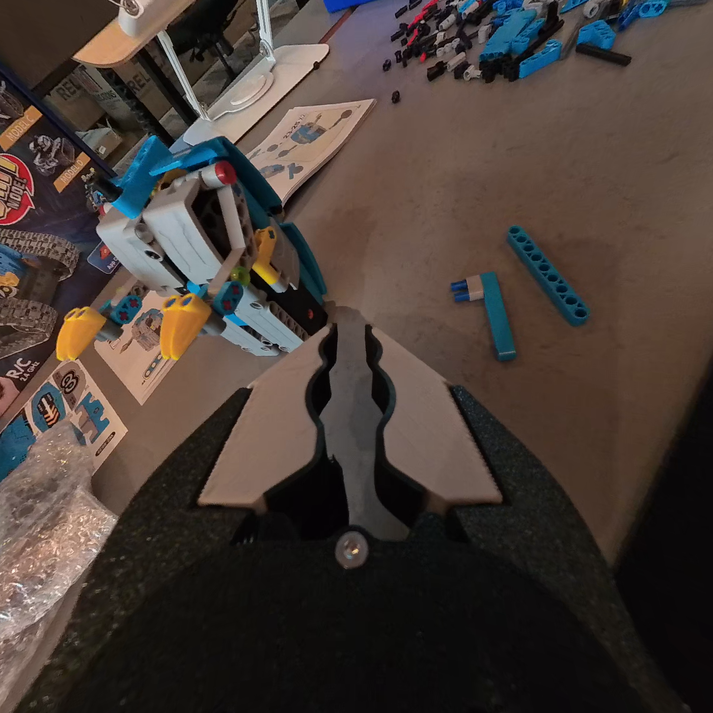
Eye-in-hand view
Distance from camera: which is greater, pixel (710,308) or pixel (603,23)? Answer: Pixel (603,23).
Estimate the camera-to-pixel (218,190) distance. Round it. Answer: 12 cm.
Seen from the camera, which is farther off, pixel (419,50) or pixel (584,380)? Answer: Pixel (419,50).
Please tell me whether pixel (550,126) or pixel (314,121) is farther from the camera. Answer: Pixel (314,121).
